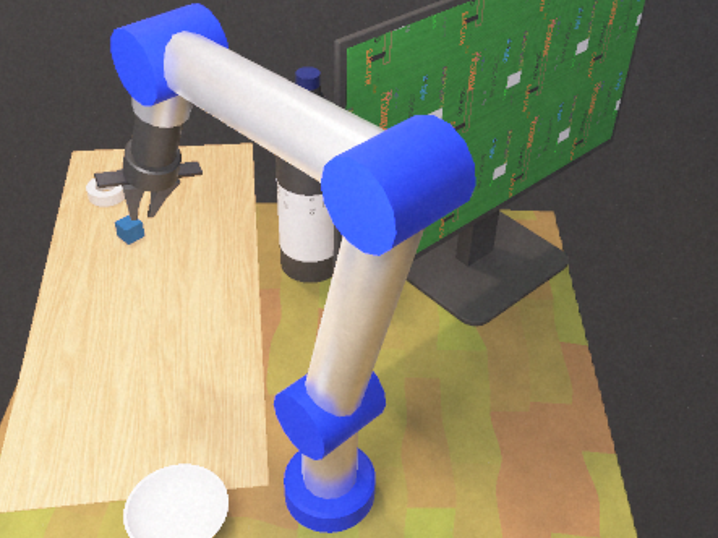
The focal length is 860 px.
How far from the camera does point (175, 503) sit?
0.949m

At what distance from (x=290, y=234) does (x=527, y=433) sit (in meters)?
0.407

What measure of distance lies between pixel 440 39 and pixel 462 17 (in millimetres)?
37

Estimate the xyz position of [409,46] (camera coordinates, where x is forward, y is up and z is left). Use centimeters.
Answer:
(87.6, 23.1, -5.2)

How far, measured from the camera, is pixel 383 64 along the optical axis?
2.835 feet

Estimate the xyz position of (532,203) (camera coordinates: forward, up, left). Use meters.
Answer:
(2.635, 0.204, -0.539)

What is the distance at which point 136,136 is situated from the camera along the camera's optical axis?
88.2 centimetres

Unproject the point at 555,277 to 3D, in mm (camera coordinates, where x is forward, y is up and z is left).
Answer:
(1238, -13, -285)

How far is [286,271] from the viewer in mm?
1227

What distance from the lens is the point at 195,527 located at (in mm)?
928

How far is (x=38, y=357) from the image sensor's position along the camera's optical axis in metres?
1.105

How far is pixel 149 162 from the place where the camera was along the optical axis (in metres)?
0.900

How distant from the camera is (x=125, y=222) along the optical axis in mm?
1262

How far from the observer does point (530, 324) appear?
116.7cm

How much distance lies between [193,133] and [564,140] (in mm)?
1886

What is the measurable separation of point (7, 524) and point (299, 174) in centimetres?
51.5

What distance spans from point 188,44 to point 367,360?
32.2cm
